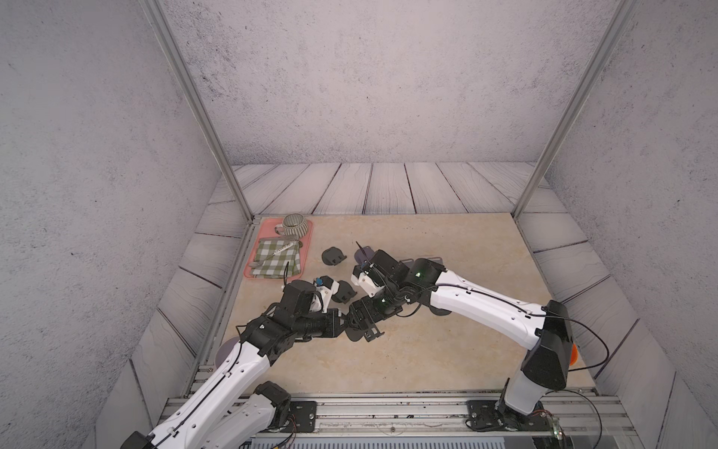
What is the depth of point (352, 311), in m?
0.65
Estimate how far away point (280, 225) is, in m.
1.11
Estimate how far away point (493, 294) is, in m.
0.49
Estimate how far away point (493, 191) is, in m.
1.18
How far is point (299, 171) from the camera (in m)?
1.11
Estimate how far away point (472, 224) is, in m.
1.21
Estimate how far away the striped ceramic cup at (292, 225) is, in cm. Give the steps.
Actual size ≈ 13.0 cm
Edges: (275, 225), (308, 225)
Size in pixels = 308 - 275 = 33 px
Focal length ≈ 280 px
Depth = focal length · actual size / size in pixels = 280 · 13.0 / 33 = 110.3 cm
